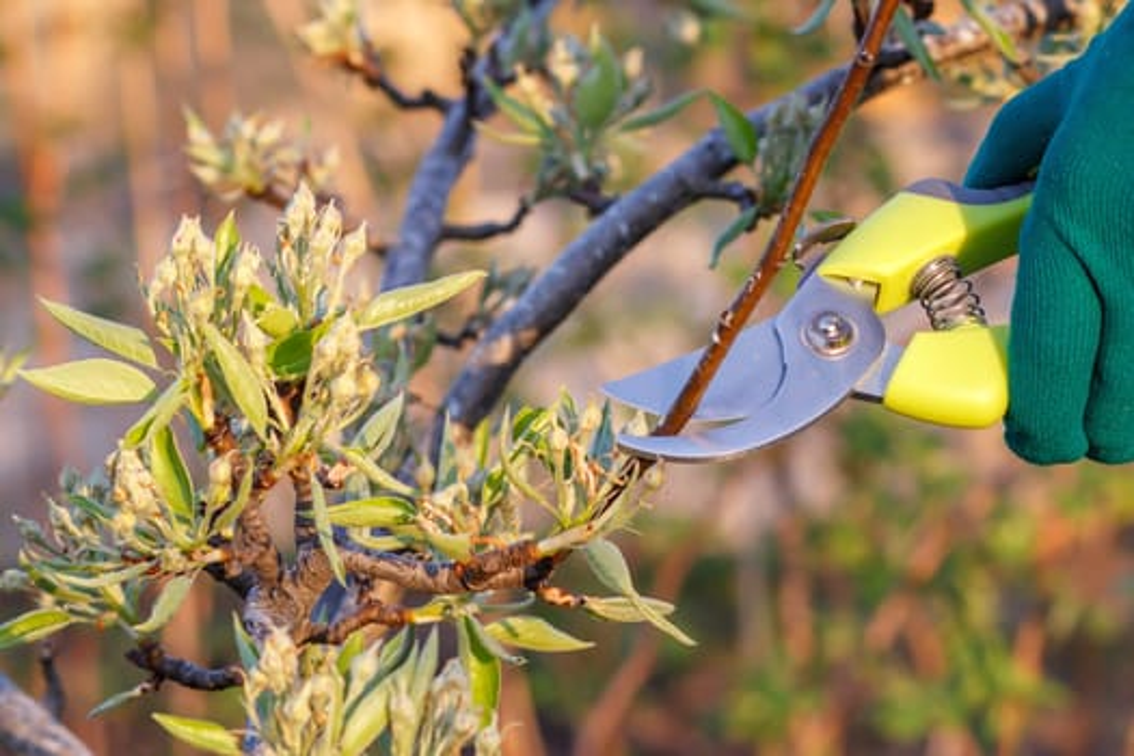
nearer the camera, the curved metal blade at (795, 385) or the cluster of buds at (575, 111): the curved metal blade
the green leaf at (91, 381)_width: 1.0 centimetres
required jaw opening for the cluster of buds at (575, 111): 4.6 centimetres
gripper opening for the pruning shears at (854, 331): 5.2 centimetres
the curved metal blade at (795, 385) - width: 2.8 centimetres
